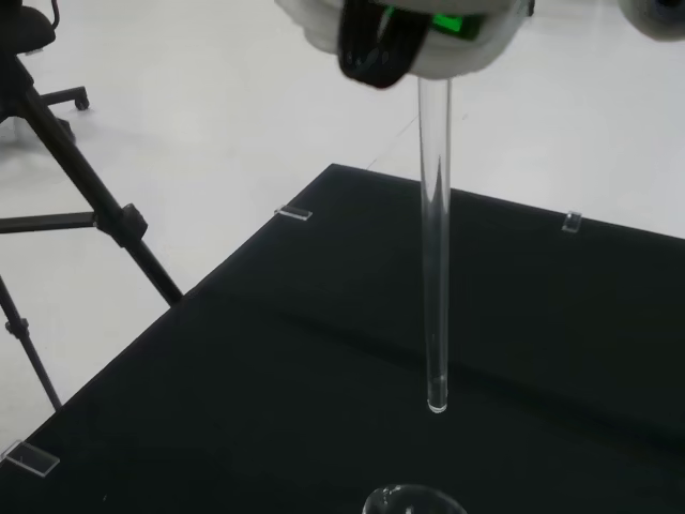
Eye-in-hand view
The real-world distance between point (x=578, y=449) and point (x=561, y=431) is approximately 20 mm.
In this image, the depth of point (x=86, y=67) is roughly 3236 mm.
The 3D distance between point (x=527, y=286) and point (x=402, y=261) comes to 140 mm.
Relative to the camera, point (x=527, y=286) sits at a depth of 715 mm.
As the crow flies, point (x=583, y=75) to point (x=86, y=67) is 2377 mm.
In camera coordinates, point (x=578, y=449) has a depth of 537 mm.
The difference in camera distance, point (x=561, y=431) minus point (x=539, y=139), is -1953 mm.
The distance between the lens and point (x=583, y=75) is 3032 mm.
